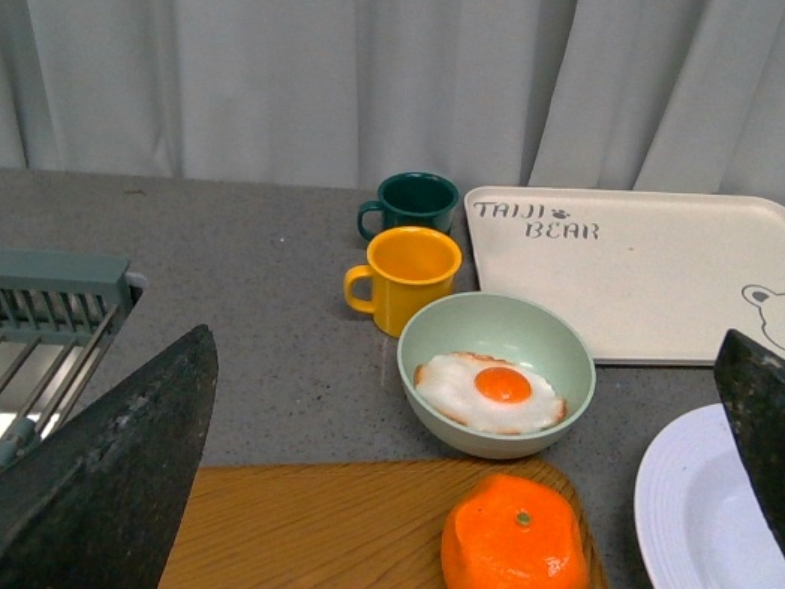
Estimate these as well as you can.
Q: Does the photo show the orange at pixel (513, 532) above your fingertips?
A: No.
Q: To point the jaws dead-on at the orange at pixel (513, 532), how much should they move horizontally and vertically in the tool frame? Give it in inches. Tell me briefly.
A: Go 1.7 inches right and 8.0 inches down.
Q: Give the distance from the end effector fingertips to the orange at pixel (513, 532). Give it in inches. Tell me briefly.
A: The gap is 9.1 inches.
